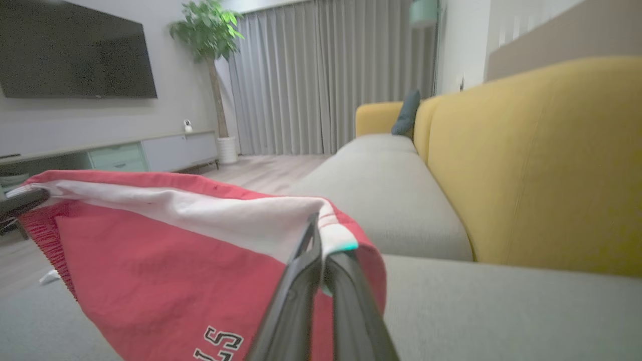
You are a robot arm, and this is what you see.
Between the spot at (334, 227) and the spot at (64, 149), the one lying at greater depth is the spot at (64, 149).
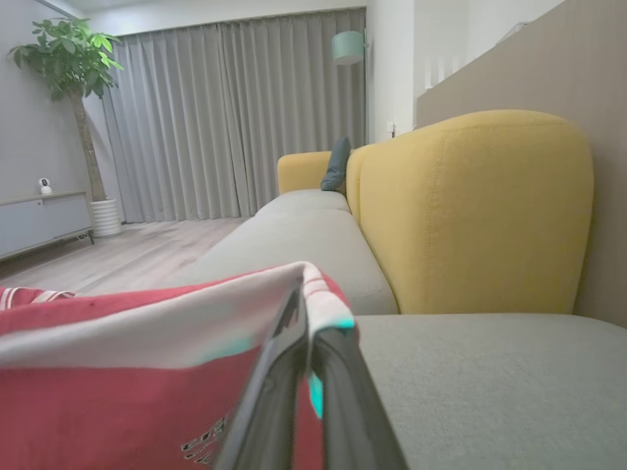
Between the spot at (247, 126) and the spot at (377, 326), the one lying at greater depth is the spot at (247, 126).
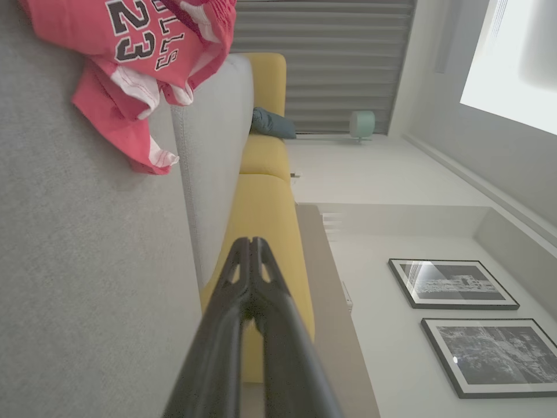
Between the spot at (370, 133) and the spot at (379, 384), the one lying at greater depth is the spot at (370, 133).
